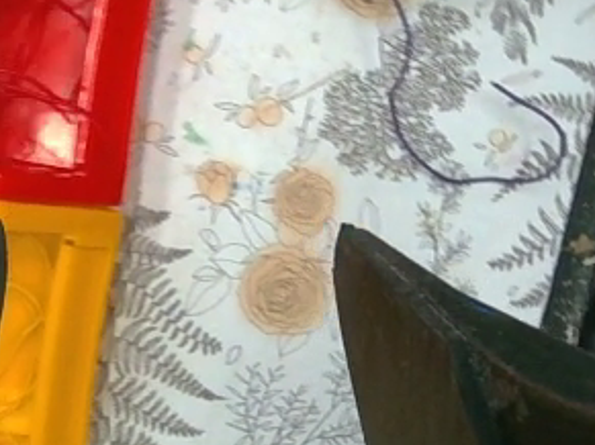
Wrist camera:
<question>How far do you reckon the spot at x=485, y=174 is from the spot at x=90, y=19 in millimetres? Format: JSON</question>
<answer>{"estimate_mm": 188}</answer>
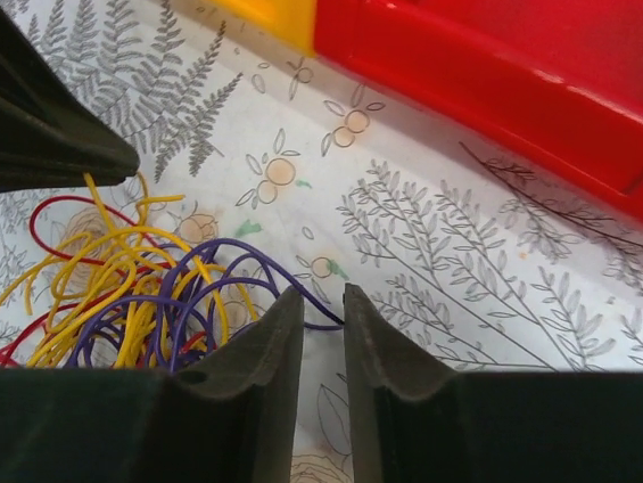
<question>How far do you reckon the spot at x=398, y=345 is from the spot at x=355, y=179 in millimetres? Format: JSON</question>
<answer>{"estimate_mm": 92}</answer>
